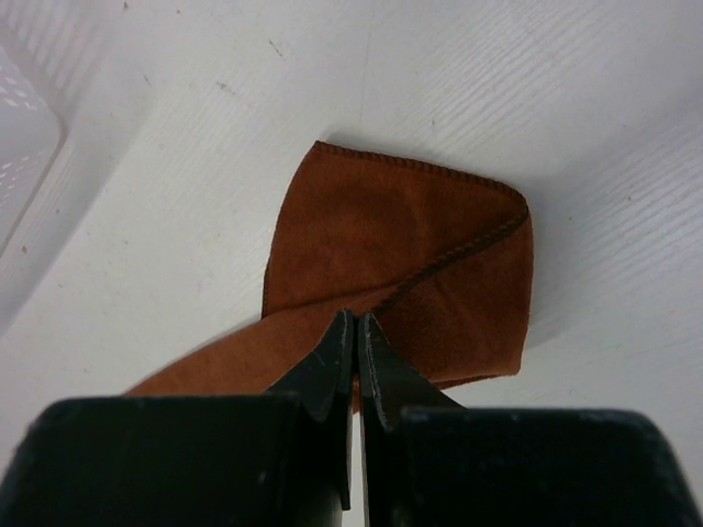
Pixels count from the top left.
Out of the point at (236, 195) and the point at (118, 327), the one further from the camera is the point at (118, 327).
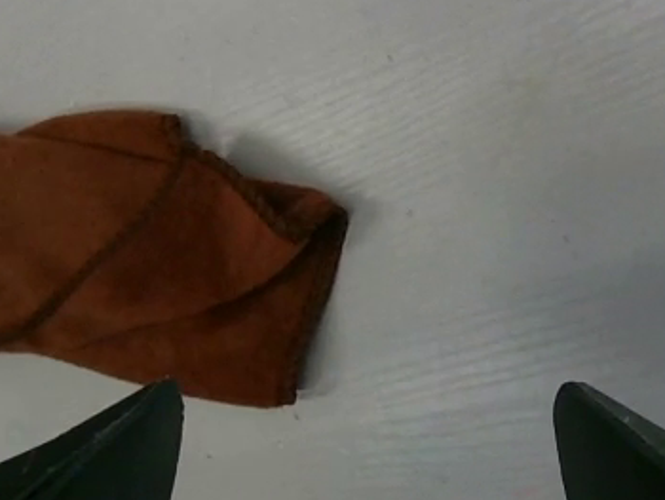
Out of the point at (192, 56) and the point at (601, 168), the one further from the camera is the point at (192, 56).
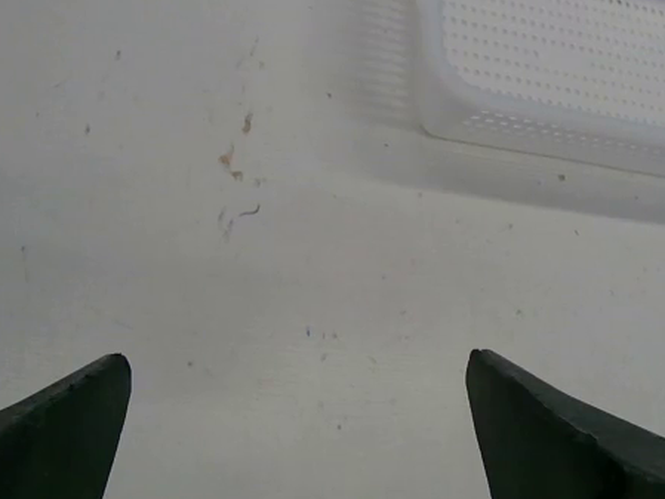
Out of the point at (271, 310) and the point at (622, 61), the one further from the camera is the point at (622, 61).
